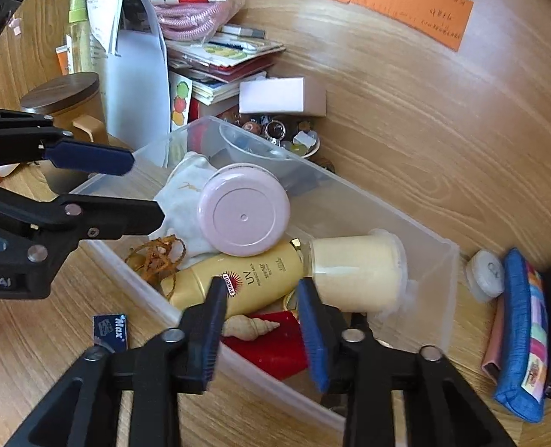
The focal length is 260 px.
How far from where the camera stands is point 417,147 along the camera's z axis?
255 millimetres

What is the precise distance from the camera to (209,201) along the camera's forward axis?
0.524ft

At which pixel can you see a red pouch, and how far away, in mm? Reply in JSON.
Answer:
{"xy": [273, 347], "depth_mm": 150}

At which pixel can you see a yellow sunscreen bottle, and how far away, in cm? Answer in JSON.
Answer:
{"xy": [239, 283], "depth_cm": 17.6}

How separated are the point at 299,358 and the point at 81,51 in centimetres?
38.2

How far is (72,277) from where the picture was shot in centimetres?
17.2

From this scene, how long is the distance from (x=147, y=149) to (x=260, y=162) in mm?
103

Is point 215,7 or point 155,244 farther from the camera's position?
point 215,7

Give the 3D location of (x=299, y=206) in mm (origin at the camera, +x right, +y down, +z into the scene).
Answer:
(22, -16, 246)

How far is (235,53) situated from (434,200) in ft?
0.889

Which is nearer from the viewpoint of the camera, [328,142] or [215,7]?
[215,7]

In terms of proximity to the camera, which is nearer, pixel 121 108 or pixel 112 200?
pixel 112 200

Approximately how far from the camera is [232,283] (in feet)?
0.570

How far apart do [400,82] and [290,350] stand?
0.264m

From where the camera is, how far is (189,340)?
74 millimetres

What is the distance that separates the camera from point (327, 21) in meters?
0.218

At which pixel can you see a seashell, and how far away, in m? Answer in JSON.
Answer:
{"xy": [251, 328], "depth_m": 0.160}

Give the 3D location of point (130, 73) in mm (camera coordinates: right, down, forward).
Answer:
(-159, -167, 227)

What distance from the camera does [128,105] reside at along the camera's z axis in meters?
0.257

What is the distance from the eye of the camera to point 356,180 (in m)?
0.317
